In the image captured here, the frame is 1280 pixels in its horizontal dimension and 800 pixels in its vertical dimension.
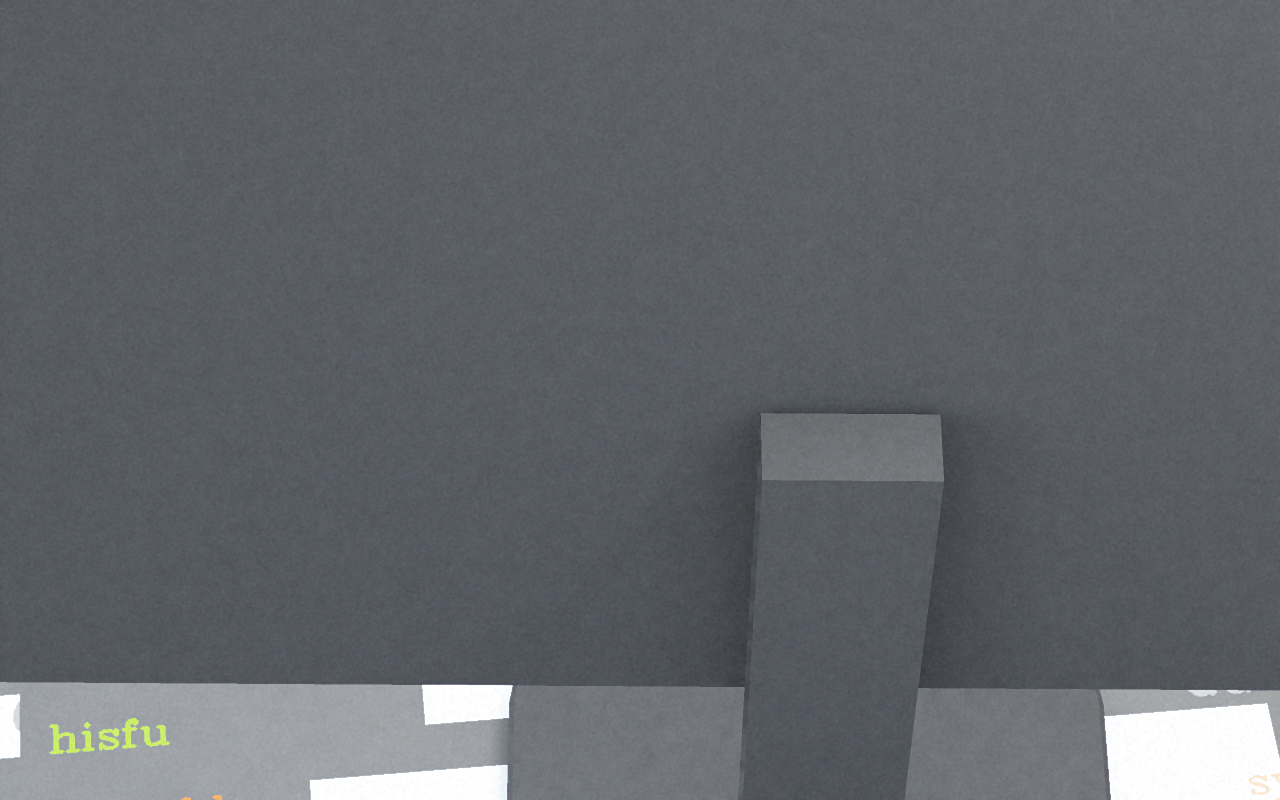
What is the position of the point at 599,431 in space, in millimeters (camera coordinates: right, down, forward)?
(-12, 10, 1239)

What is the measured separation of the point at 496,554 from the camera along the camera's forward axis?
1.294m

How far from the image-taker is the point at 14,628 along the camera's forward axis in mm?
1330

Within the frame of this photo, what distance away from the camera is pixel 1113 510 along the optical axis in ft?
4.178

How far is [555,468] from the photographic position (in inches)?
49.42

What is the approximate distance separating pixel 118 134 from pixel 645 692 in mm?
432

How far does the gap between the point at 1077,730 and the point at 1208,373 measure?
0.966ft

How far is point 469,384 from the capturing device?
1220mm

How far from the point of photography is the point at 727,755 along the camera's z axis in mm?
1471

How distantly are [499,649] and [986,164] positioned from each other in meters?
0.292

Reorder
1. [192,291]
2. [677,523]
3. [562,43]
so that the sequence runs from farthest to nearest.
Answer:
[677,523] > [192,291] > [562,43]

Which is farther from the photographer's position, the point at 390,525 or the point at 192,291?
the point at 390,525

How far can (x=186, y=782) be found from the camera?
1473 mm

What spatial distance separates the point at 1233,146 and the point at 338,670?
1.259 feet

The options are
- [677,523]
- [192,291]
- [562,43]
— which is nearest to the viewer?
[562,43]

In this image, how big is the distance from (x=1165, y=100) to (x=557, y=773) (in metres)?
0.451

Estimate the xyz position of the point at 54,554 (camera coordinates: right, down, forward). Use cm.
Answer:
(-18.9, 5.0, 129.4)

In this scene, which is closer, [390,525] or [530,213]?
[530,213]

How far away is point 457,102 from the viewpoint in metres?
1.113

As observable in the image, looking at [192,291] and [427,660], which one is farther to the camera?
[427,660]

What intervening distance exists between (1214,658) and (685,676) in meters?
0.177

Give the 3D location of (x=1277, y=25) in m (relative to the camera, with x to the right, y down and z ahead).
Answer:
(0.172, -0.101, 1.087)

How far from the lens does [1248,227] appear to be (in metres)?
1.158
